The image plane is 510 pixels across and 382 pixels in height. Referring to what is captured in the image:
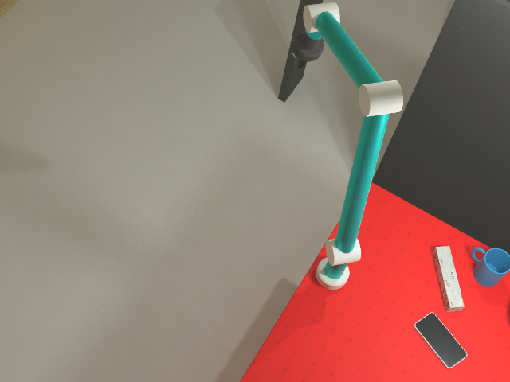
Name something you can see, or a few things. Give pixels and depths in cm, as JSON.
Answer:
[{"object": "box", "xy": [448, 278], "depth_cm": 245.3}]

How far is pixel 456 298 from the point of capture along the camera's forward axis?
2424mm

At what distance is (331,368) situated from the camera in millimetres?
2318

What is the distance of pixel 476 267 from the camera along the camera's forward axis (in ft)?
8.153

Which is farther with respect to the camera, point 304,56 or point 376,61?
point 376,61

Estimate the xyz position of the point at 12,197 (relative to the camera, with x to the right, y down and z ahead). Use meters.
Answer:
(-0.935, 0.026, 3.203)

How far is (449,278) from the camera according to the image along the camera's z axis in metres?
2.453

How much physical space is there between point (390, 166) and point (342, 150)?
0.413 m

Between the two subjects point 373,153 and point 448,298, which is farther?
point 448,298

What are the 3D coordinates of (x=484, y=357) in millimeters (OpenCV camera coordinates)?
(659, 479, 2382)

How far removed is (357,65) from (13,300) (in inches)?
66.44

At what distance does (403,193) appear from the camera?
3.178m

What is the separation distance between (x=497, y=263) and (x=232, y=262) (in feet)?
3.462

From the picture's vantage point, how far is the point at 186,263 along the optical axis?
10.322ft

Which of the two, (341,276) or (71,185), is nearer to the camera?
(341,276)

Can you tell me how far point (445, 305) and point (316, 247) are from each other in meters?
0.868

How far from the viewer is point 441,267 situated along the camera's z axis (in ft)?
8.099

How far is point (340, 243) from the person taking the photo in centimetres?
224.6
